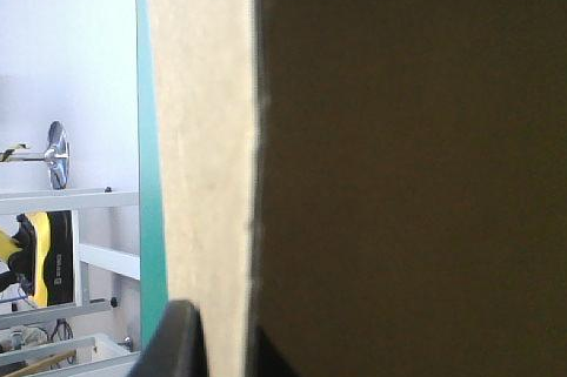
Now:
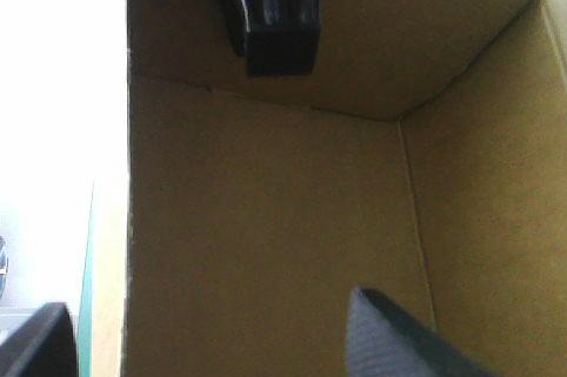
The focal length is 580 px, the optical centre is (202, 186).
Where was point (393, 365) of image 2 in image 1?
on the gripper
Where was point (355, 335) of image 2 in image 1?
on the gripper
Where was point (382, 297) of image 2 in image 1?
on the gripper
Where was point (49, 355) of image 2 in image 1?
on the gripper
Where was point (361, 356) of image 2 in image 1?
on the gripper
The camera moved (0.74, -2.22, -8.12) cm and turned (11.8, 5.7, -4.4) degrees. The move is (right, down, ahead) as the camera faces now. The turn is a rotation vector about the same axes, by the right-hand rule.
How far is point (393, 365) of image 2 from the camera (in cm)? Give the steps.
Match in image 1: it moves with the camera, so can't triangulate
Depth ~ 9.4 cm
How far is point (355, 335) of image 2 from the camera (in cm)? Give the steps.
Match in image 1: it moves with the camera, so can't triangulate
Depth ~ 11.2 cm
